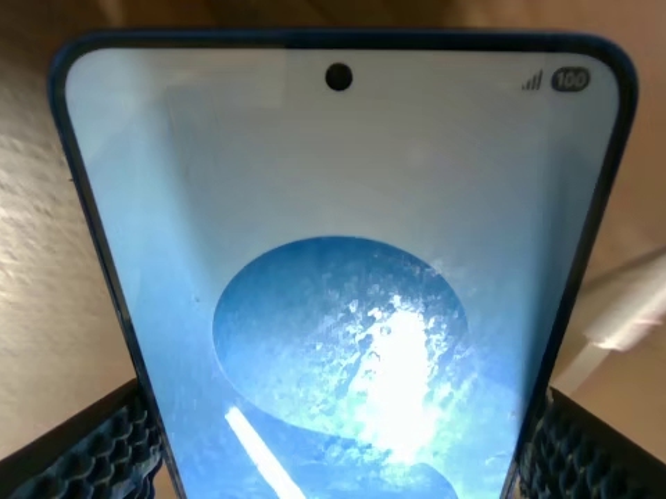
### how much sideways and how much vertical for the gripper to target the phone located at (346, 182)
That's 0.1 centimetres right and 5.3 centimetres up.

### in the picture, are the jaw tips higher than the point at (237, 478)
Yes.

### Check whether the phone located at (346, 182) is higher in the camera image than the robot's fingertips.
Yes.

